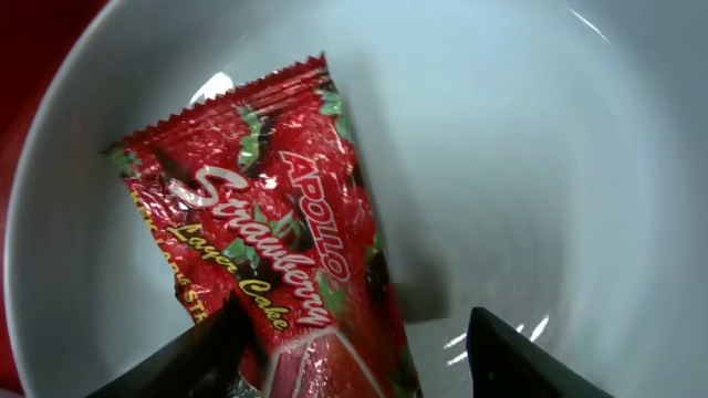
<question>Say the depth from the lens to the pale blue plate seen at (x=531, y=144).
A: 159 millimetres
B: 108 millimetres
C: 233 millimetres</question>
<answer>B</answer>
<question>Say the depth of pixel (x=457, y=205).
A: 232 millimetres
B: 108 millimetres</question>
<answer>B</answer>
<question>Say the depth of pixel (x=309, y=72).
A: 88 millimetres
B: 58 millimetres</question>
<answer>A</answer>
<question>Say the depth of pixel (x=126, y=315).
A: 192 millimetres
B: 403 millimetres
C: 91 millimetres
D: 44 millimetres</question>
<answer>C</answer>
